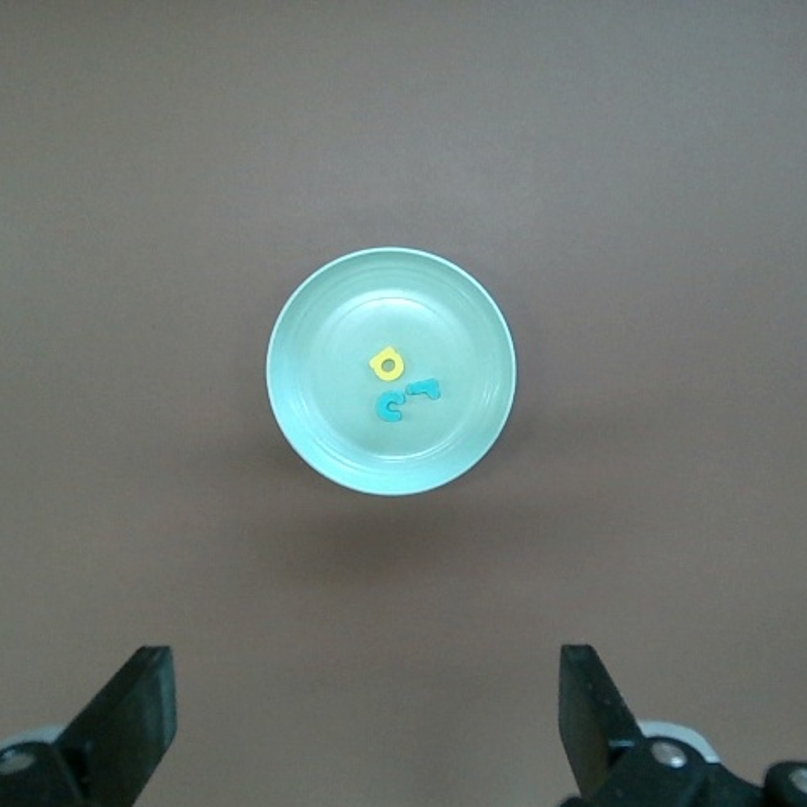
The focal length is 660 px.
The range from the camera to the pale mint-green plate is 0.527 meters.
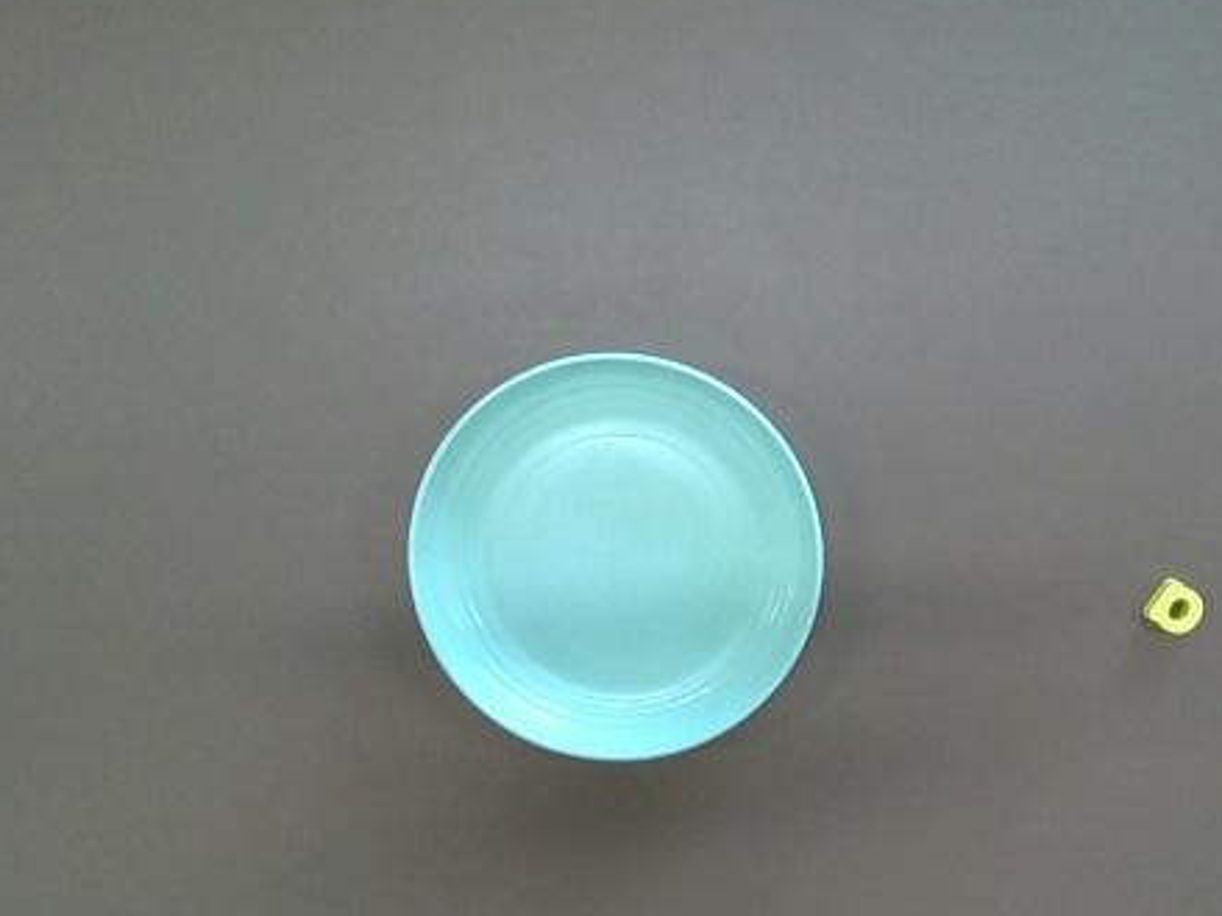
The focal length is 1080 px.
The range from the camera to the pale mint-green plate seen at column 619, row 549 is 0.534 meters.
